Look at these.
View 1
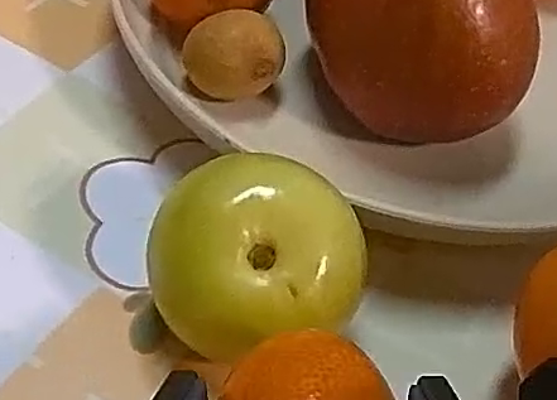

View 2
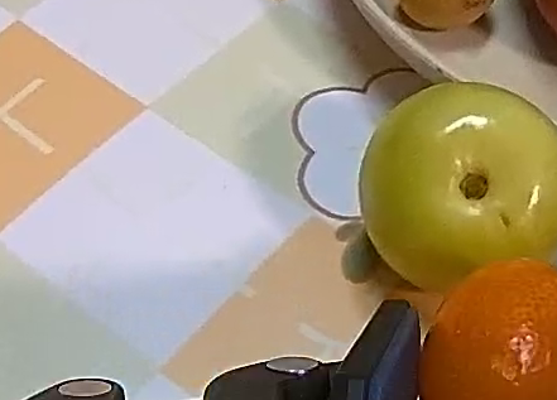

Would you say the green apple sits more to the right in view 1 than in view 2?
No
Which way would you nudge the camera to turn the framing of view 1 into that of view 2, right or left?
Left
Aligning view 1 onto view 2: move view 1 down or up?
Up
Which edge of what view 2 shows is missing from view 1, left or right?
Left
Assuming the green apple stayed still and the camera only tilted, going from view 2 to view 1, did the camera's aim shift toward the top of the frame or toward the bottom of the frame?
Toward the top of the frame
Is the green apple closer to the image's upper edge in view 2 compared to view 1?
Yes
